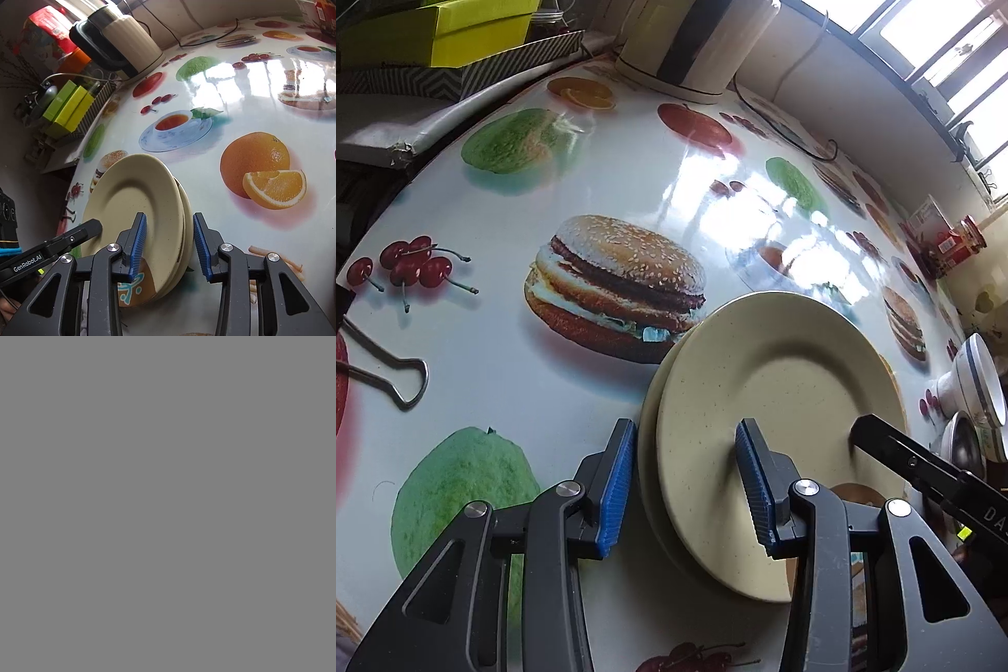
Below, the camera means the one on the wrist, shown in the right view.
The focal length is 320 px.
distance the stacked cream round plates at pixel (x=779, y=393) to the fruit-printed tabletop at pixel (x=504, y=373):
12.3 centimeters.
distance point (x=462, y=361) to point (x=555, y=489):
7.7 centimeters.
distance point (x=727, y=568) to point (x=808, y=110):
68.3 centimeters.
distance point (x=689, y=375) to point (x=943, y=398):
33.3 centimeters.
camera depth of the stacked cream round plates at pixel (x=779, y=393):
14.1 centimeters.
